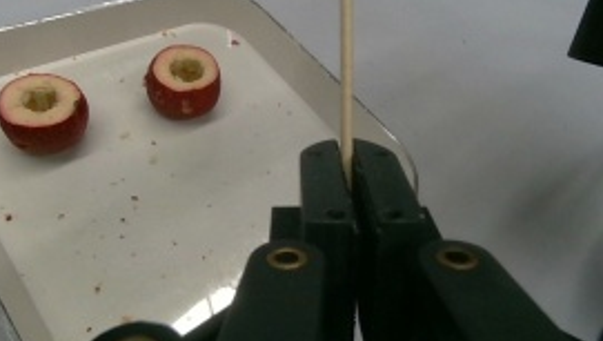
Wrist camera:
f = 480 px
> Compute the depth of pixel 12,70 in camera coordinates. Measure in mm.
around 191 millimeters
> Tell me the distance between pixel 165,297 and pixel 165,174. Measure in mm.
around 48 millimeters
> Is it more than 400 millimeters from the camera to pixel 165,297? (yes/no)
no
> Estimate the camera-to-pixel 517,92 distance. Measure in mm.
around 282 millimeters
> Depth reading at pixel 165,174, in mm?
around 183 millimeters
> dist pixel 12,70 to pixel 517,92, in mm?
around 260 millimeters
